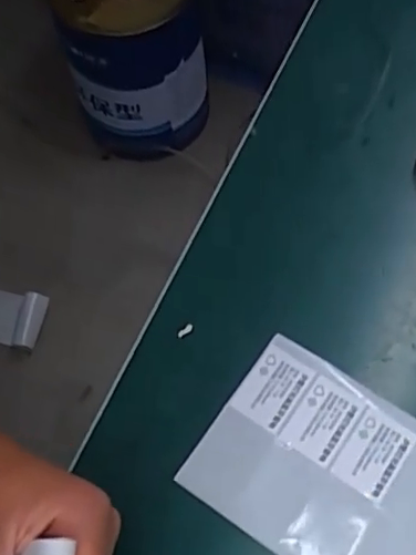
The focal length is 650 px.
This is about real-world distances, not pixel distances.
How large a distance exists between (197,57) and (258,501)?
2.914ft

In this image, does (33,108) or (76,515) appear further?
(33,108)

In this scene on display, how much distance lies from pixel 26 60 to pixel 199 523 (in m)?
1.07

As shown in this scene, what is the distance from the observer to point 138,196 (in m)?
1.20

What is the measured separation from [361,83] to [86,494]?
30.4 centimetres

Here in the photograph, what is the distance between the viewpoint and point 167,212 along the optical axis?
1.17 m

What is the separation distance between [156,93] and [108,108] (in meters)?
0.09

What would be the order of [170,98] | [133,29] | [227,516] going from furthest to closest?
[170,98]
[133,29]
[227,516]

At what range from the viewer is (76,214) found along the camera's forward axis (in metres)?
1.20

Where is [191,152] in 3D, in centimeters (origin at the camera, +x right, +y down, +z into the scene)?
(-2.8, -22.4, 118.4)

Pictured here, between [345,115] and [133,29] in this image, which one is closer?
[345,115]

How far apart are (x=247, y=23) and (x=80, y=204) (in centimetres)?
43.6

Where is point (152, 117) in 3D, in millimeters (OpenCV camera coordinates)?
(-95, -271, 1130)

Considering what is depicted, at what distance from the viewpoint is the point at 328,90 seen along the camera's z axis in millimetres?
428

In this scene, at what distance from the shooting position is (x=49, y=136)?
1.25 m

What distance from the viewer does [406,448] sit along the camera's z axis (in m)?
0.32

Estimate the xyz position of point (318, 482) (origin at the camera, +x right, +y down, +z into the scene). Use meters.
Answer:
(0.055, 0.102, 0.315)

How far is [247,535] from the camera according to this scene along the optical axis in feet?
1.01

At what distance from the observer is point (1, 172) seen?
1.23 metres

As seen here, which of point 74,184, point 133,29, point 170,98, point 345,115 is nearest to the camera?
point 345,115

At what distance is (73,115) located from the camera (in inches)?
47.21

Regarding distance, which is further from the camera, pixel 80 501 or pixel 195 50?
pixel 195 50

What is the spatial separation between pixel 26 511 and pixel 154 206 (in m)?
0.95
